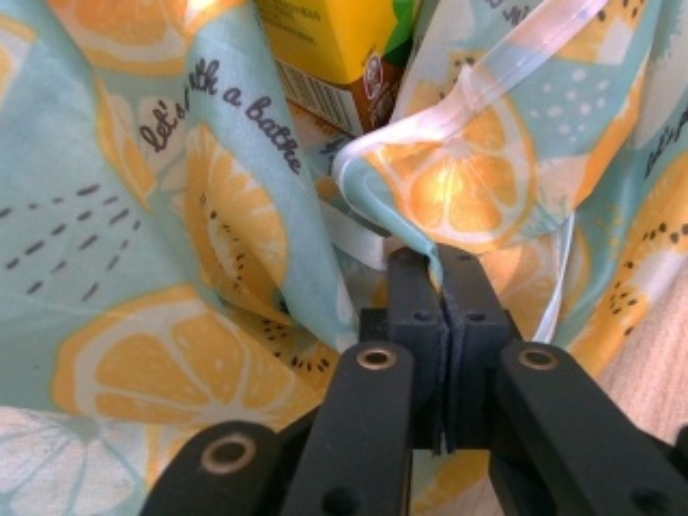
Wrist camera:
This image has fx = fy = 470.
camera range gap the surface at (499, 123) over the surface at (209, 448) - 0.067 m
camera range gap the surface at (377, 196) over the surface at (512, 405) - 0.040 m
camera range gap the surface at (553, 76) over the surface at (568, 422) - 0.064 m
lens-to-surface at (590, 99) distance - 0.121 m
